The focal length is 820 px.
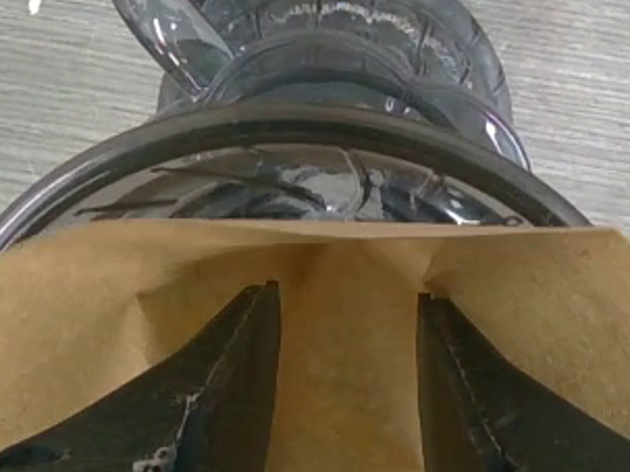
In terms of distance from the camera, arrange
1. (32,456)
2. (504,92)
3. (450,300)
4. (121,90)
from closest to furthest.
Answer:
1. (32,456)
2. (450,300)
3. (504,92)
4. (121,90)

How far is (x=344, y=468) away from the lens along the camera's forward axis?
0.140 meters

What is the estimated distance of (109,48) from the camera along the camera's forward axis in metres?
0.265

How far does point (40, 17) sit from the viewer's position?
262 mm

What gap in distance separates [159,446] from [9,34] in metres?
0.221

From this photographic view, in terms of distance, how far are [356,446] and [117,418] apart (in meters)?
0.062

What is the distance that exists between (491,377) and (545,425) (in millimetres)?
16

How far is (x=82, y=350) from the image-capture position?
114 mm

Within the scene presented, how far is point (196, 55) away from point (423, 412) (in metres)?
0.094

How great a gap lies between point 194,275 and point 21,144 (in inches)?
7.18

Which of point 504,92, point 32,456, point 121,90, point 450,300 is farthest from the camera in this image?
point 121,90

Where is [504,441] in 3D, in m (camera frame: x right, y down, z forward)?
(0.019, 0.020, 0.080)

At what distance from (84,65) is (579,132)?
0.541 ft

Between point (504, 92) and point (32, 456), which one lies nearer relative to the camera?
point (32, 456)

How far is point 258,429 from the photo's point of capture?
0.123m

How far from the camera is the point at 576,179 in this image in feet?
0.901

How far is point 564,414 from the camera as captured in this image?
89mm

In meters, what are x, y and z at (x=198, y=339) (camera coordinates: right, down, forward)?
(-0.016, 0.015, 0.117)

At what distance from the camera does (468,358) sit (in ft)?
0.352

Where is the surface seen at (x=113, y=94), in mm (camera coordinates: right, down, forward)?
(-66, -47, 271)

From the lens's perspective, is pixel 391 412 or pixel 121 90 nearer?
pixel 391 412

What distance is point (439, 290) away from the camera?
128mm
